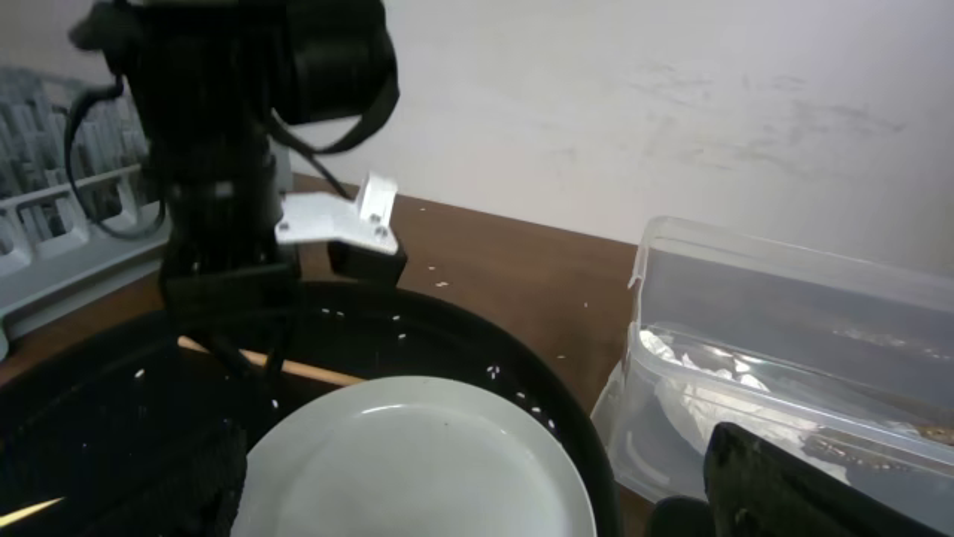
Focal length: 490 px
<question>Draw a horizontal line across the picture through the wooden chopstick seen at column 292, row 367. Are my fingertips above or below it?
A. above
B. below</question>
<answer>B. below</answer>
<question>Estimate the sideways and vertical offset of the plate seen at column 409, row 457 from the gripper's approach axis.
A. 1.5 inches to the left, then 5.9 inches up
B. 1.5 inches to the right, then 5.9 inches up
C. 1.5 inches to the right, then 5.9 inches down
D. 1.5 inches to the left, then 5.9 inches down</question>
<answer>D. 1.5 inches to the left, then 5.9 inches down</answer>
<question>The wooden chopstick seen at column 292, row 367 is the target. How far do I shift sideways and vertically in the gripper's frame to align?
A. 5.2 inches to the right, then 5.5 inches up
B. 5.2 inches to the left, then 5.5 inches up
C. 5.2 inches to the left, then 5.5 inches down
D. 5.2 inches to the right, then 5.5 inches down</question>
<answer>C. 5.2 inches to the left, then 5.5 inches down</answer>
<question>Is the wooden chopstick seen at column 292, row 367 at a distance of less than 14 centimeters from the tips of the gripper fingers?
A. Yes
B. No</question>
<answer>B. No</answer>
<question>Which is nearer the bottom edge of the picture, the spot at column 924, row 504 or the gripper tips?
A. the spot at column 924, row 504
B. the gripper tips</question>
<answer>A. the spot at column 924, row 504</answer>
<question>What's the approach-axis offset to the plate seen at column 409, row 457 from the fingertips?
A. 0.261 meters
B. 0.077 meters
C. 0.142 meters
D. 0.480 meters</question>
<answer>C. 0.142 meters</answer>
